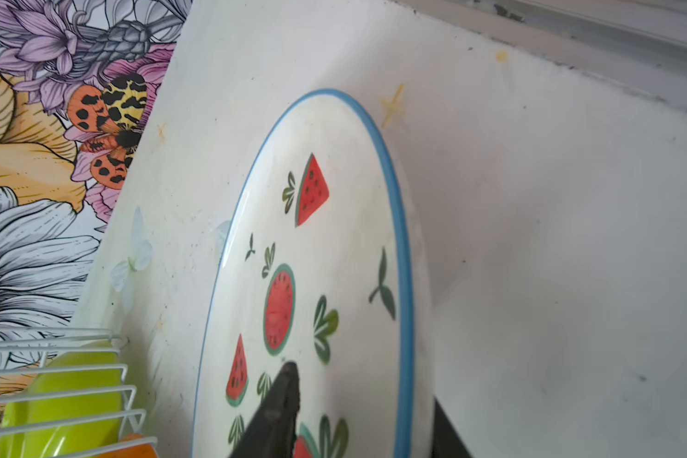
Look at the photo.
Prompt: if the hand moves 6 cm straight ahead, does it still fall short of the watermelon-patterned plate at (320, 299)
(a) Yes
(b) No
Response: b

